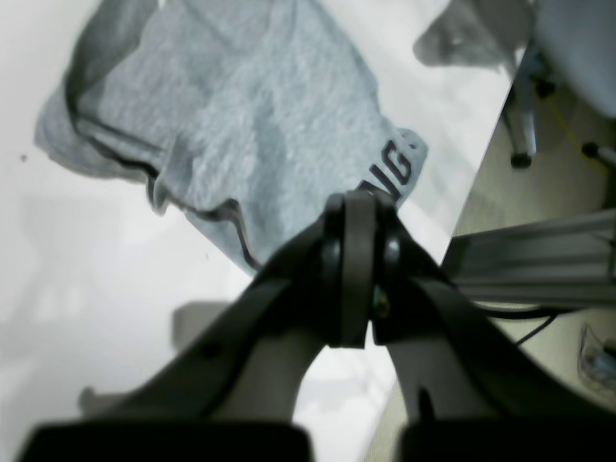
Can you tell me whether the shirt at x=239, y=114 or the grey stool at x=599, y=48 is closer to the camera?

The shirt

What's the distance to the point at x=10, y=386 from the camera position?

8.6 in

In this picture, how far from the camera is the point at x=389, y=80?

12.2 in

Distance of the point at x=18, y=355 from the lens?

8.7 in

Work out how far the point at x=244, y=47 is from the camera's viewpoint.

11.0 in

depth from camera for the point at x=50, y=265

9.1 in

